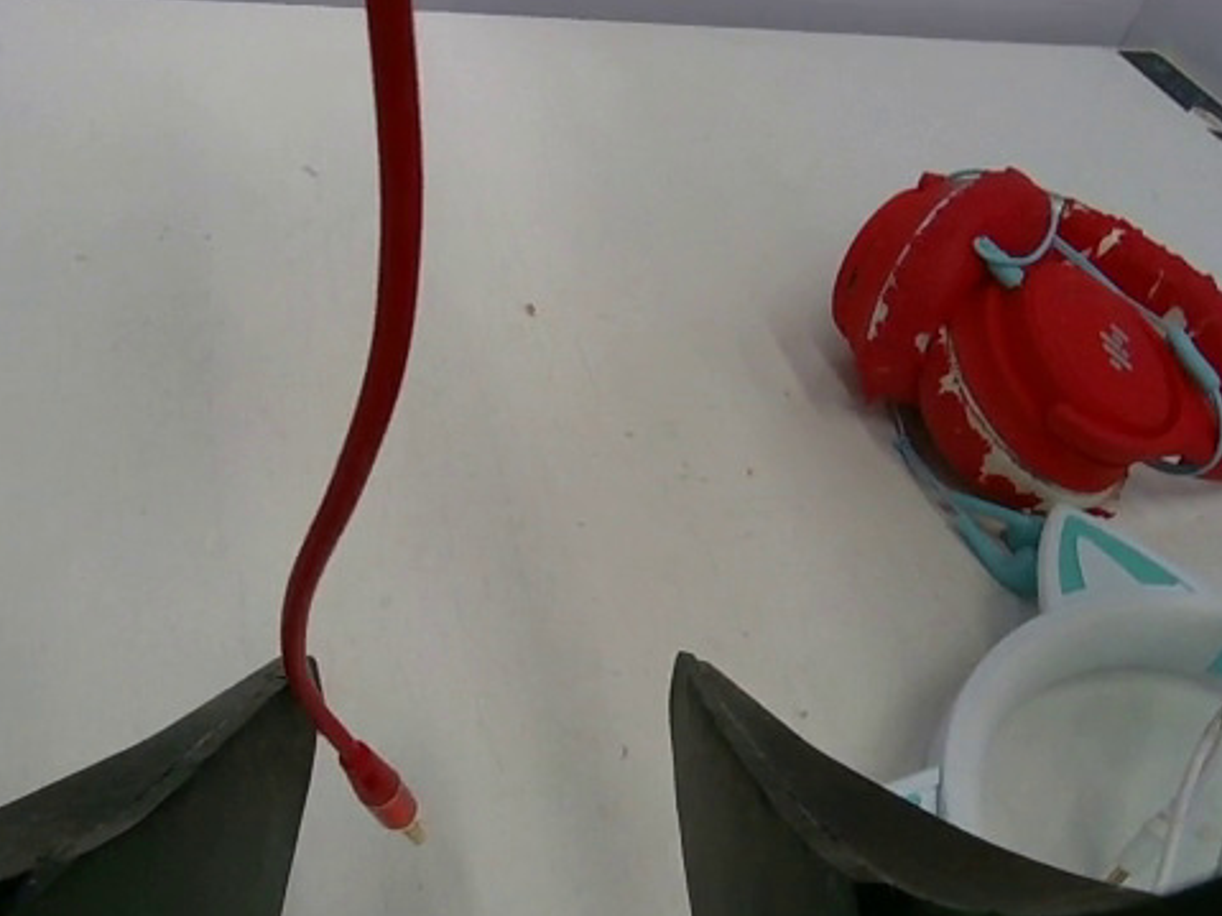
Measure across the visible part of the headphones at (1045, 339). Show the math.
Physical span ≈ 12.1 cm
Opposite edges: (924, 177), (1138, 463)
Span in the image = √((1138 − 924)² + (463 − 177)²) = 357 px
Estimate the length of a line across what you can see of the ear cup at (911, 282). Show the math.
Physical span ≈ 7.6 cm
Opposite edges: (856, 353), (1001, 171)
Span in the image = √((1001 − 856)² + (353 − 171)²) = 233 px
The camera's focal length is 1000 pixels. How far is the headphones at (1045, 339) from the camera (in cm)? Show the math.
Distance = focal length × physical span / span in the image = 1000 × 12.1 / 357 = 33.9 cm
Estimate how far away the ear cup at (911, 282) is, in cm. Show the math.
Distance = focal length × physical span / span in the image = 1000 × 7.6 / 233 = 32.6 cm
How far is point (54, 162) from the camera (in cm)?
39.6
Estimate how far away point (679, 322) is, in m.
0.392
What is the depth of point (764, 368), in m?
0.381
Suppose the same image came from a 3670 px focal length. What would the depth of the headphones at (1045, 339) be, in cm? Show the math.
Distance = focal length × physical span / span in the image = 3670 × 12.1 / 357 = 124.4 cm
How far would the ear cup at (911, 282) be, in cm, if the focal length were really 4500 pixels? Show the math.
Distance = focal length × physical span / span in the image = 4500 × 7.6 / 233 = 146.8 cm
